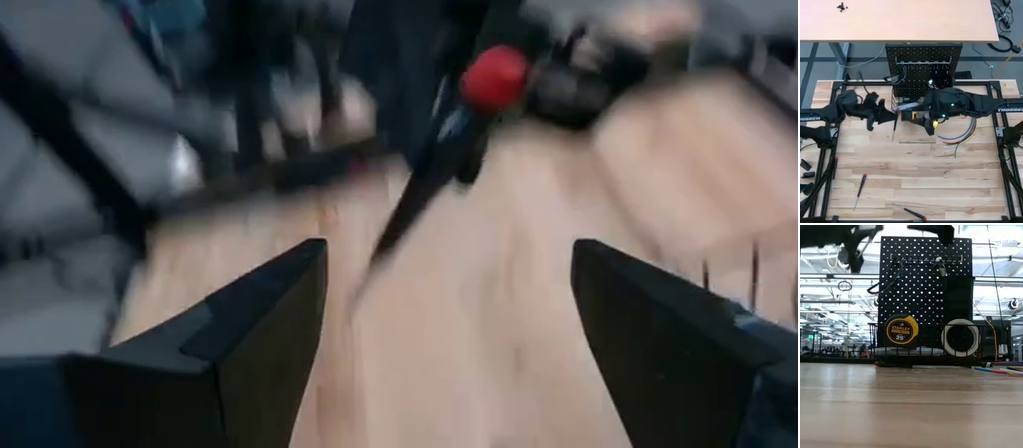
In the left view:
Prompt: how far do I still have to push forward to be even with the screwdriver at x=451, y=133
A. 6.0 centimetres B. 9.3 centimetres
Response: A

